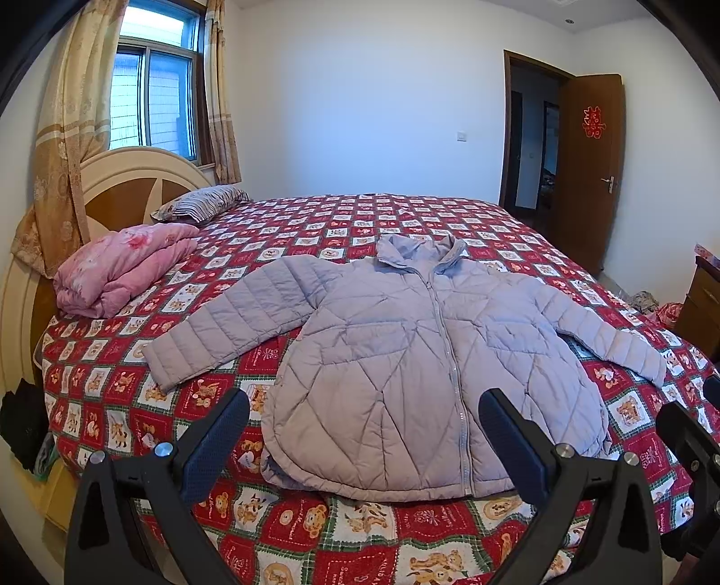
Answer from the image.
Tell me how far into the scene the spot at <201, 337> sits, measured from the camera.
448 mm.
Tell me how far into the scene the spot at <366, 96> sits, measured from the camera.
1856 mm.
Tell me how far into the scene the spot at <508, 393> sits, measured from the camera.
328 mm.
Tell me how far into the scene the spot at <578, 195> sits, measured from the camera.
1940 mm.
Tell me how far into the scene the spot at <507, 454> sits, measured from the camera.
80 mm.
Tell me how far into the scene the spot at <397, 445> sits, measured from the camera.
299 mm.
